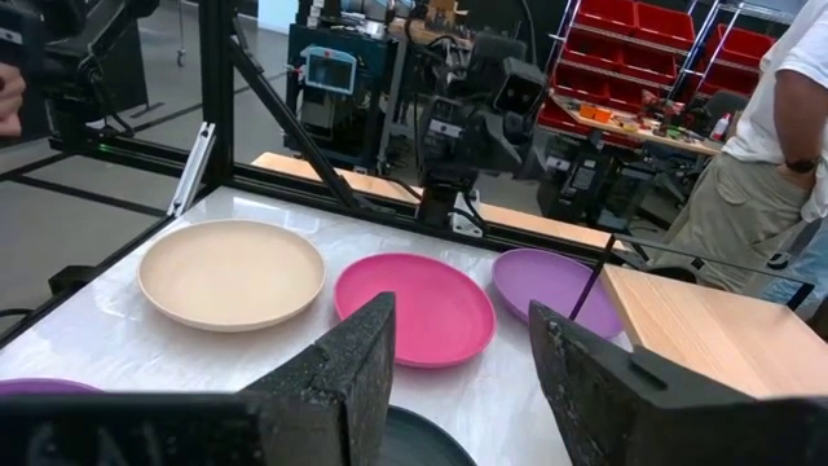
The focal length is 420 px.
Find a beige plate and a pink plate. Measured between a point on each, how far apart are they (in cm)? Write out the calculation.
Beige plate: at (230, 273), depth ≈ 49.0 cm
Pink plate: at (444, 304), depth ≈ 52.1 cm
Difference in the image plane ≈ 25.5 cm
Depth difference = 52.1 − 49.0 = 3.1 cm
Straight-line distance = √(difference in the image plane² + depth difference²) = √(25.5² + 3.1²) = 25.7 cm
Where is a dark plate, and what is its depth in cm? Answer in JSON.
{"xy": [418, 444], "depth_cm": 34.3}
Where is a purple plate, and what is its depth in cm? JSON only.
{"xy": [536, 276], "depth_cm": 62.3}
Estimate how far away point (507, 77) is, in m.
0.438
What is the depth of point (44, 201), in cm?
184.3
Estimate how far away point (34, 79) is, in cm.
59.7
